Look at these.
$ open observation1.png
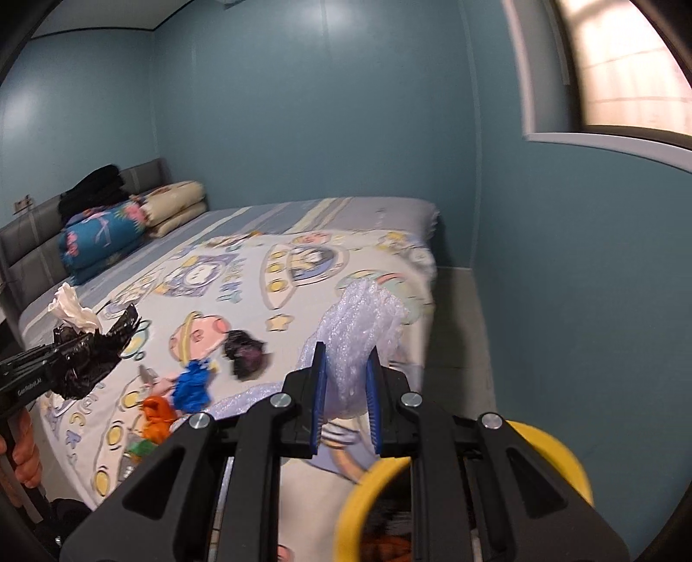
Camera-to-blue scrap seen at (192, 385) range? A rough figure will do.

342 millimetres

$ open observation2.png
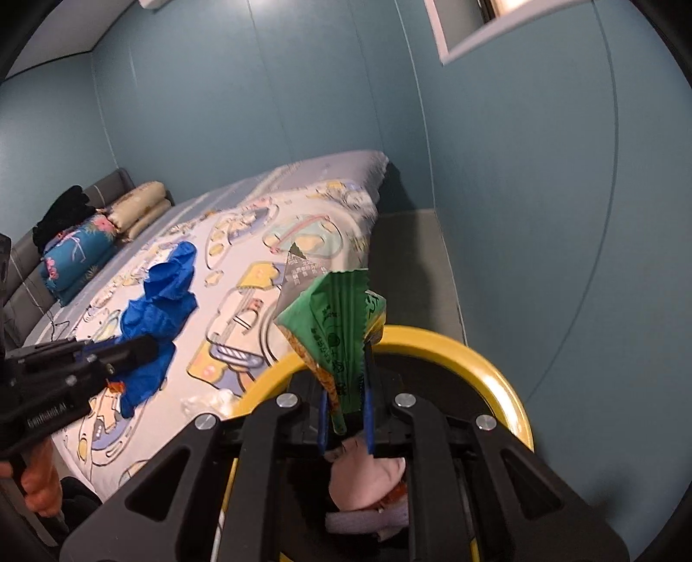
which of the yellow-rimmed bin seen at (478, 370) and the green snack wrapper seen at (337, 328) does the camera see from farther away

the yellow-rimmed bin

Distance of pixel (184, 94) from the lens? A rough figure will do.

1305 millimetres

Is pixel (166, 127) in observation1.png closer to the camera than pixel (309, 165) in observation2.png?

nope

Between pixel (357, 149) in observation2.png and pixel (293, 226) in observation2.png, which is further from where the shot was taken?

pixel (357, 149) in observation2.png

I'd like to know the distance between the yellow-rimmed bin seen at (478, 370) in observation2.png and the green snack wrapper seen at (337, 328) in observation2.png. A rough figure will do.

191 millimetres

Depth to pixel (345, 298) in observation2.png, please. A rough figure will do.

78 millimetres

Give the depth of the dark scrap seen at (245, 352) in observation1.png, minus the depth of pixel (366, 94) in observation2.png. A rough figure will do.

-878 millimetres

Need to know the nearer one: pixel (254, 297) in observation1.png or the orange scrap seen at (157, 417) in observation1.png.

the orange scrap seen at (157, 417) in observation1.png

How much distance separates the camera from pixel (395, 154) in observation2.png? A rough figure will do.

1464 millimetres

